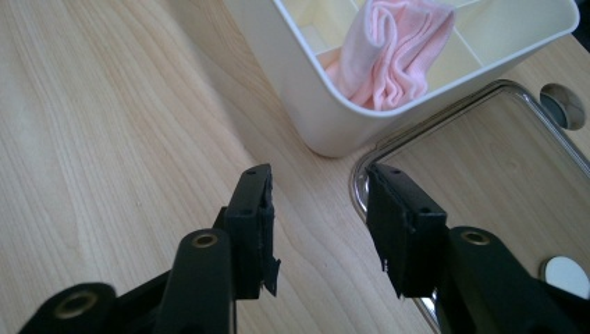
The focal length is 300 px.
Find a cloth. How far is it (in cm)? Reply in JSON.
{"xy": [388, 53], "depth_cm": 16.3}
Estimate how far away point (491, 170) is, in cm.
24.0
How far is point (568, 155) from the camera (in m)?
0.261
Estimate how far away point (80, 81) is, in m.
0.196
